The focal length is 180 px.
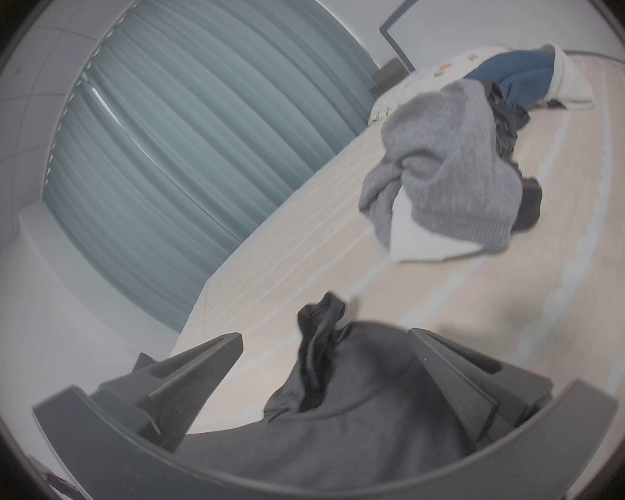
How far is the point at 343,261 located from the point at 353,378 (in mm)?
158

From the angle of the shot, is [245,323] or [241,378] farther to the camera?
[245,323]

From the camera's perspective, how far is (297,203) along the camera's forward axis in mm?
737

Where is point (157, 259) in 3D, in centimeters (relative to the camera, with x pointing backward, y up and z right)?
(-139.0, -10.0, -144.3)

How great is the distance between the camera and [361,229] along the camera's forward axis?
0.909ft

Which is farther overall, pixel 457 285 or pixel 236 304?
pixel 236 304

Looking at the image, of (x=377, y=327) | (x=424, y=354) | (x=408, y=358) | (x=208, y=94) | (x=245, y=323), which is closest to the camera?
(x=424, y=354)

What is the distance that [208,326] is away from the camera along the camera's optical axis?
51.7 cm

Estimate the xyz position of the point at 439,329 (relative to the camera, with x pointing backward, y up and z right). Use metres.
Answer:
(-0.114, -0.062, 0.096)

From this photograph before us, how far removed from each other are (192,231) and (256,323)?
1.36 m

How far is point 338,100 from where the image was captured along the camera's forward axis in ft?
3.40

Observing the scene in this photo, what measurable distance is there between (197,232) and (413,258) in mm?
1566

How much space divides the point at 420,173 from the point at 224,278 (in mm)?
845

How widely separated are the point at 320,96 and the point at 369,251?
4.219 ft

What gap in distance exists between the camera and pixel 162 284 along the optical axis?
152.4 centimetres

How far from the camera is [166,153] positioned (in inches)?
39.94

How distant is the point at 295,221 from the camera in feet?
1.86

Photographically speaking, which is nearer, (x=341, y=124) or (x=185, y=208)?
(x=341, y=124)

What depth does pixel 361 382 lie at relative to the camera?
120 mm

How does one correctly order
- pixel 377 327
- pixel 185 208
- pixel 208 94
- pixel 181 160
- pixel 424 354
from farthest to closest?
pixel 185 208
pixel 181 160
pixel 208 94
pixel 377 327
pixel 424 354

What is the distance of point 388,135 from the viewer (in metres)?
0.17

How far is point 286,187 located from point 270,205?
17.7cm

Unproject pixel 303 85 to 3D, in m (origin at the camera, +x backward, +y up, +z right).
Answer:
(-0.944, 1.089, -0.071)
